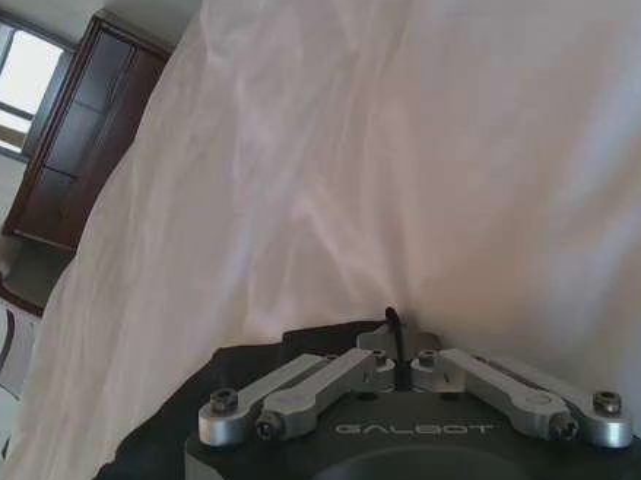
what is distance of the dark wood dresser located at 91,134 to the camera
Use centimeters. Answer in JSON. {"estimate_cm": 283.8}
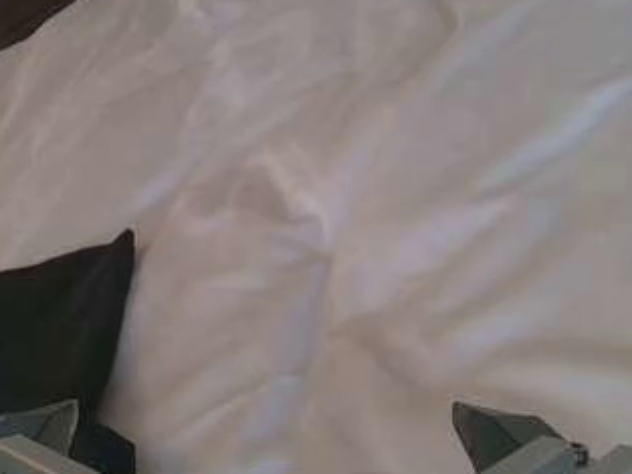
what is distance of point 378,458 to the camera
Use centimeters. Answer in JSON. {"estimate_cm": 29.3}
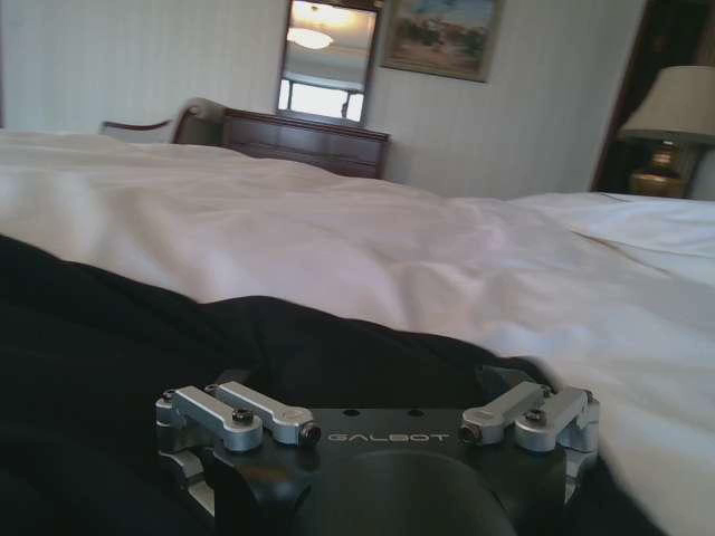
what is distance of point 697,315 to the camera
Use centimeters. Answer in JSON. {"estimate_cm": 29.6}
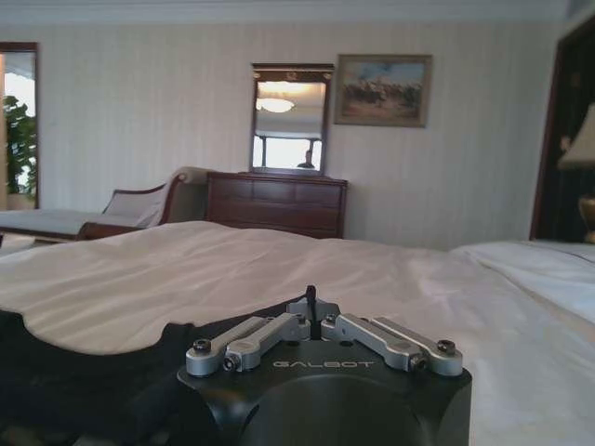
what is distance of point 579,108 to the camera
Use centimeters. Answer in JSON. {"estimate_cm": 277.0}
